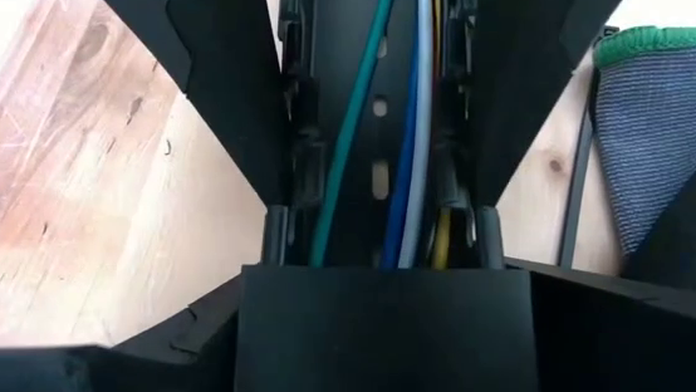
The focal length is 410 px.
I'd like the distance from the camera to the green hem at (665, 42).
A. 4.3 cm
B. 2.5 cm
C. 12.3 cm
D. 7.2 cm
C
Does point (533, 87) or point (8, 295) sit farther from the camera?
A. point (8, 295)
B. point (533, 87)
A
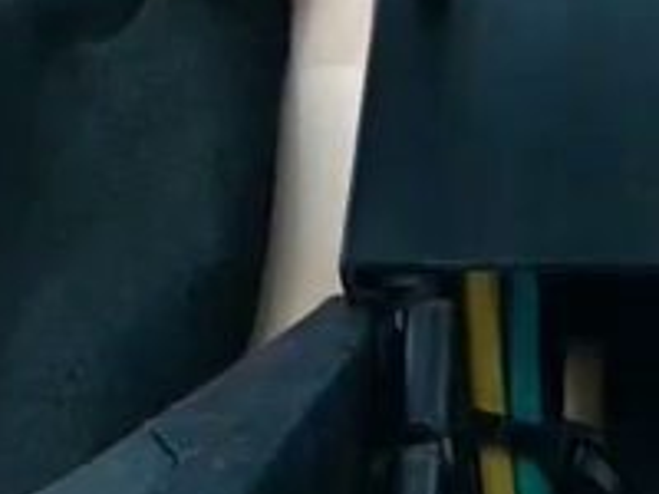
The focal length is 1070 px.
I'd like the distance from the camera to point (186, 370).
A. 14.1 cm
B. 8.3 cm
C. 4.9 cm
A
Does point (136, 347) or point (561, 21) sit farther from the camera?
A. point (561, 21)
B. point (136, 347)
B
